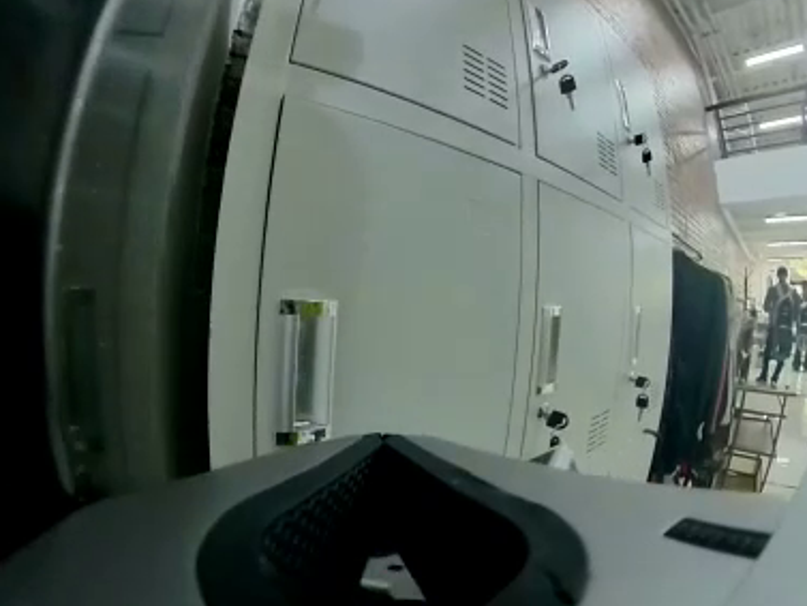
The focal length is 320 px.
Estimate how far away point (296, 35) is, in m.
0.219
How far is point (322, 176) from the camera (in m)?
0.230
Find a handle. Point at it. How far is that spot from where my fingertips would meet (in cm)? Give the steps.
Where the fingertips would meet: pixel (410, 418), depth ≈ 11.0 cm
Handle: pixel (309, 322), depth ≈ 22.3 cm
Ahead = object depth - fingertip depth = 22.3 - 11.0 = 11.3 cm
Right of the fingertips ≈ -6.3 cm
Down from the fingertips ≈ -1.6 cm
Total distance = sqrt(ahead^2 + right^2 + down^2) = sqrt(11.3^2 + (-6.3)^2 + (-1.6)^2) = 13.0 cm
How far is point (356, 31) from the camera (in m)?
0.245
